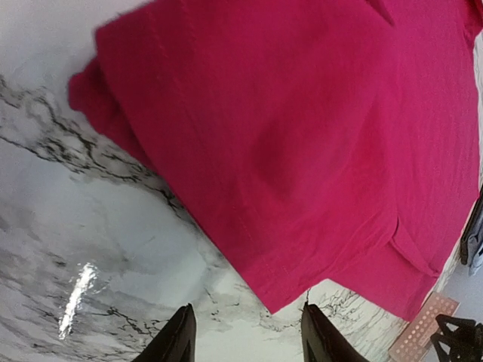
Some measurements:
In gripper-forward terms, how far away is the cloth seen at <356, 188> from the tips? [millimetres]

73 mm

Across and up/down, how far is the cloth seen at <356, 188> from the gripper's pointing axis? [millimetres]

right by 68 mm, then up by 24 mm

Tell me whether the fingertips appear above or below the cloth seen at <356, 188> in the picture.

below

